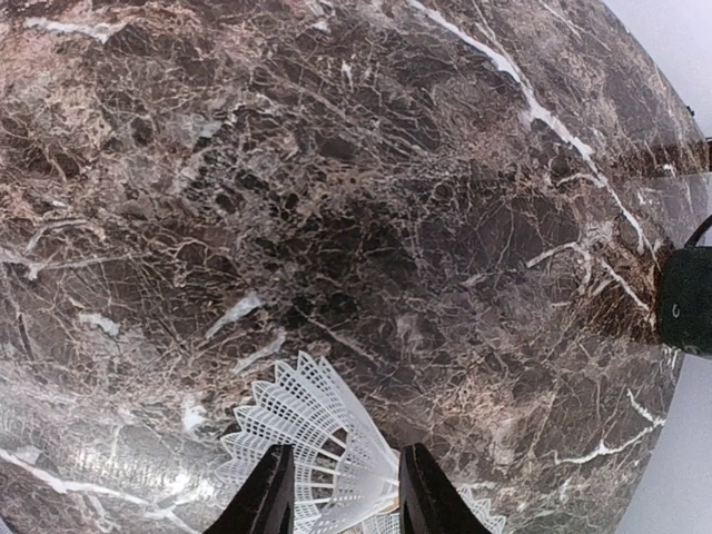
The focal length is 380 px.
Which one is less deep in the scene, the spot at (x=69, y=277) or the spot at (x=525, y=42)?
That's the spot at (x=69, y=277).

Which one is less deep in the scene, the spot at (x=90, y=288) or the spot at (x=446, y=47)?
That's the spot at (x=90, y=288).

Which one is less deep in the scene, the spot at (x=669, y=374) or the spot at (x=50, y=329)?
That's the spot at (x=50, y=329).

How far away from the viewer does the spot at (x=343, y=61) sit? No need to be exact.
I'd estimate 13cm.

